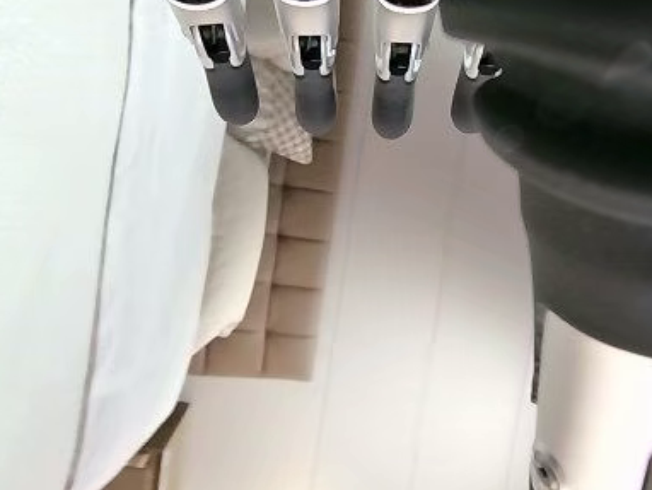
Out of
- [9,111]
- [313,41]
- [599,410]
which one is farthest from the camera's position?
[9,111]

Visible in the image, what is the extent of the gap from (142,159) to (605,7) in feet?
3.03

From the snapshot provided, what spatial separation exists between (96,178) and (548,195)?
0.77m

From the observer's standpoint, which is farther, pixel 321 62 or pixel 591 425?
pixel 321 62

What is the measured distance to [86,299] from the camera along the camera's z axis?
785 millimetres

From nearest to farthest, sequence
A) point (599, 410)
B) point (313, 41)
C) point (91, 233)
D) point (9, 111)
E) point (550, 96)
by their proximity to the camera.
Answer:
1. point (550, 96)
2. point (599, 410)
3. point (313, 41)
4. point (9, 111)
5. point (91, 233)

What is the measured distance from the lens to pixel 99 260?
2.645 feet

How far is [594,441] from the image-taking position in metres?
0.10

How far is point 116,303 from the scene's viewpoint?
2.960 ft

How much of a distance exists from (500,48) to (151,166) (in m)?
0.95

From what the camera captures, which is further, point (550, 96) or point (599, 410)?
point (599, 410)

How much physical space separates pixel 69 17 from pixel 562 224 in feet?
2.29

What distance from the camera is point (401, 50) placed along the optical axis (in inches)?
5.76

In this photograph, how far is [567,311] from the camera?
79mm

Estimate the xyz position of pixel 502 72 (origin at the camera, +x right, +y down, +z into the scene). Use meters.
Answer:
(0.023, -0.022, 0.068)

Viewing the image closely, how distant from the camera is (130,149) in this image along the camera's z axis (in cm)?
85.1

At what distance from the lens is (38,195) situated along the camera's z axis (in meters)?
0.62

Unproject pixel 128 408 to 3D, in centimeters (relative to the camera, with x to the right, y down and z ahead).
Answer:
(-38.4, 32.0, 106.1)

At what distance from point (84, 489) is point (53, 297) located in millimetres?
411

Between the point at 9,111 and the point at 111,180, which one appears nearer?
the point at 9,111

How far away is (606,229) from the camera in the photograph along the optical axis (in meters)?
0.06

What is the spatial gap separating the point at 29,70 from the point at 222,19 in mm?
535

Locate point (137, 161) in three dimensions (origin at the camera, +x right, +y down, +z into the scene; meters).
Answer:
(-0.309, -0.139, 0.883)
